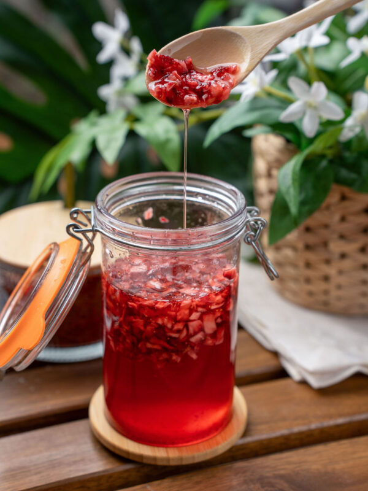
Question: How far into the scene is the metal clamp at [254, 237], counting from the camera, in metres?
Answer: Approximately 0.545 metres

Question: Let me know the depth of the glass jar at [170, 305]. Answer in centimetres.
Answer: Approximately 50.9 centimetres

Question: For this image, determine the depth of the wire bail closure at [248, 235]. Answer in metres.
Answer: Approximately 0.546 metres

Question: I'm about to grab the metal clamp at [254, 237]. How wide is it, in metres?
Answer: Approximately 0.017 metres

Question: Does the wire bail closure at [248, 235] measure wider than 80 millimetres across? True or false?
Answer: True

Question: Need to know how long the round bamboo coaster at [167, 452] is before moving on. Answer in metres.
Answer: Approximately 0.090 metres

